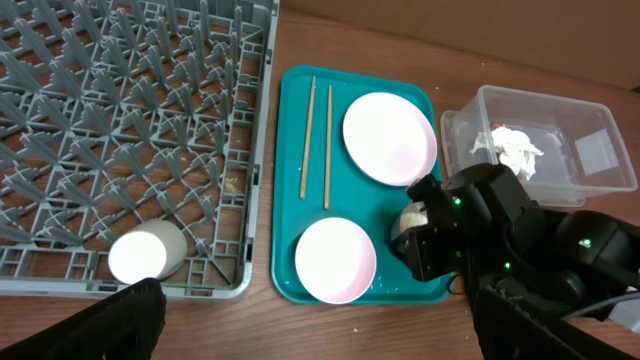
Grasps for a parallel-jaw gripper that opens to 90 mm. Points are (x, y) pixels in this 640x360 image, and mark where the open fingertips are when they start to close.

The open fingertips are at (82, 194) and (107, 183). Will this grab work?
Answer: No

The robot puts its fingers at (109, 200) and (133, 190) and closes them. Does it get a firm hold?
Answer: Yes

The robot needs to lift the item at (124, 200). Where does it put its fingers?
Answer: [[112, 209], [133, 188]]

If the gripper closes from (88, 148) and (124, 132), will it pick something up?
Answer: No

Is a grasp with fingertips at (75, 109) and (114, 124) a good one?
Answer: Yes

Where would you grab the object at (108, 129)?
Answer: [[91, 99], [98, 136]]

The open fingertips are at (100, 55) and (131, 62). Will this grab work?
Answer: Yes

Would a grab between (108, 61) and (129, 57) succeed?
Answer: Yes

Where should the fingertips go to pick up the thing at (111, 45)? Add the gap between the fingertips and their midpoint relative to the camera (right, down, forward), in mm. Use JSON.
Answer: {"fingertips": [[106, 58], [128, 52]], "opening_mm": 31, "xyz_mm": [-307, -189, 485]}

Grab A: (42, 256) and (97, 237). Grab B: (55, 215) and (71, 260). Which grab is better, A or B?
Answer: B

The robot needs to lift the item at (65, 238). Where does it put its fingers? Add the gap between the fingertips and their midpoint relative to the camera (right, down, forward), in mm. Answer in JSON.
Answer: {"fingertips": [[37, 248], [92, 224]], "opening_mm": 61, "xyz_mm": [-320, 69, 404]}

